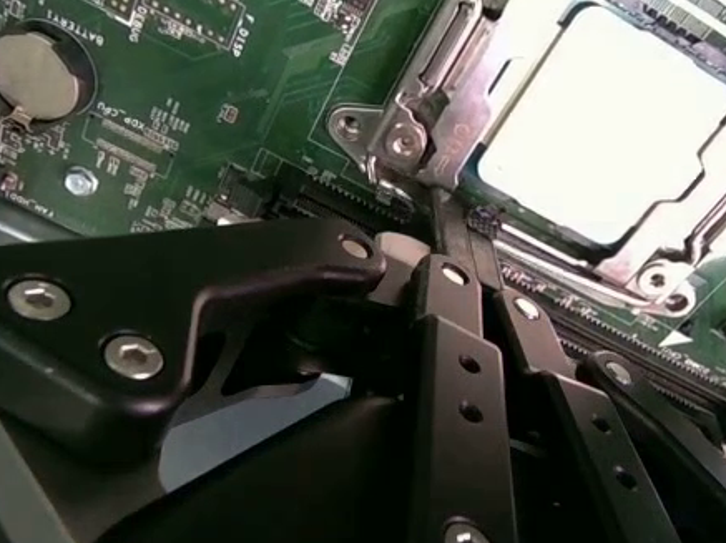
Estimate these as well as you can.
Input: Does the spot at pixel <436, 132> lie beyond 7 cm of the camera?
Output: yes
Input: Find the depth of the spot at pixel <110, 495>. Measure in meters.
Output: About 0.067 m.
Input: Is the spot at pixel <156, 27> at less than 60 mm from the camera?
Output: no
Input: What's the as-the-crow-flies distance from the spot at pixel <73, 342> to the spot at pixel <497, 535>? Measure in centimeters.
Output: Best guess: 4.8 cm.
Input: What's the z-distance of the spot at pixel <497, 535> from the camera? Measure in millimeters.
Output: Somewhere near 66 mm.
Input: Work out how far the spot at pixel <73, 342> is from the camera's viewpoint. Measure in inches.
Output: I'd estimate 2.8 in.
